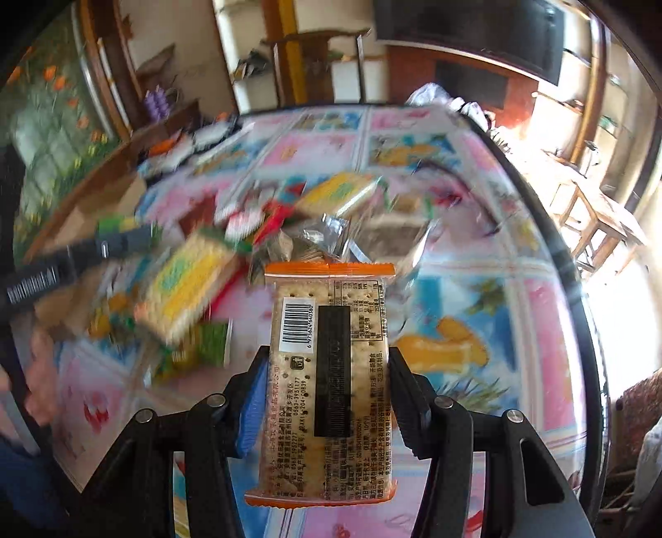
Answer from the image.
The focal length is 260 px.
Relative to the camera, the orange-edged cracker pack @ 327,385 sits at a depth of 10 cm.
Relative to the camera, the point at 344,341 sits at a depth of 11 cm.
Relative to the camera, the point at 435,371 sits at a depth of 15 cm.
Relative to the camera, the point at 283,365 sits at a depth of 10 cm.
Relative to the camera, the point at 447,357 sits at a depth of 15 cm.
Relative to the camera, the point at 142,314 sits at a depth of 15 cm.
